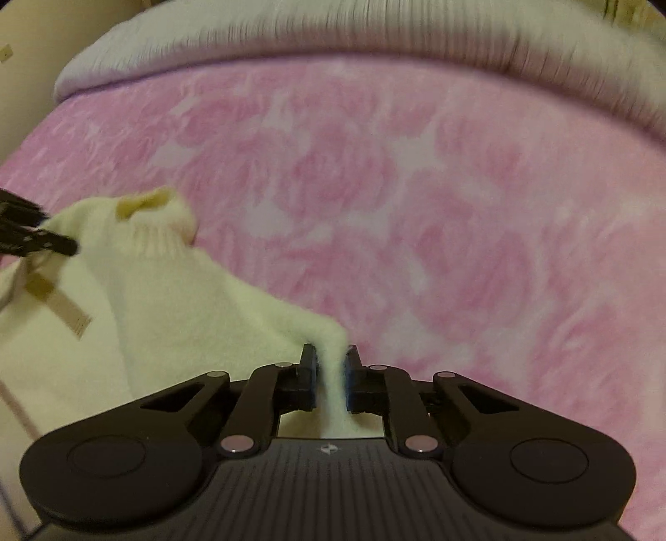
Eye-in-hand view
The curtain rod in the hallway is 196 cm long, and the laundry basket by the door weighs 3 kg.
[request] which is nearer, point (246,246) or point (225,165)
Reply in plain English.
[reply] It looks like point (246,246) is nearer.
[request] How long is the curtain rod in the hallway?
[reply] 196 cm
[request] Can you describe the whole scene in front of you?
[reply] A cream knit garment with a high collar lies on a pink and white floral fabric, with a pale ribbed edge running along the far side. My black gripper is at the bottom with its fingertips at the garment, and another dark gripper-like object reaches in from the left.
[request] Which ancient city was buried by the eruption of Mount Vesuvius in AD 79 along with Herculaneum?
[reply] Pompeii was buried along with Herculaneum.
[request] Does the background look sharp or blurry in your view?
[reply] Somewhat blurry
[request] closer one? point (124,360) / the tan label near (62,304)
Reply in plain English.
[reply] Point (124,360) is nearer the lens.
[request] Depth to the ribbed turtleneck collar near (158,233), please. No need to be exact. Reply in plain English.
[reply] The camera is 225 millimetres from the ribbed turtleneck collar near (158,233).
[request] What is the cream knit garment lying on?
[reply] A pink and white patterned fabric
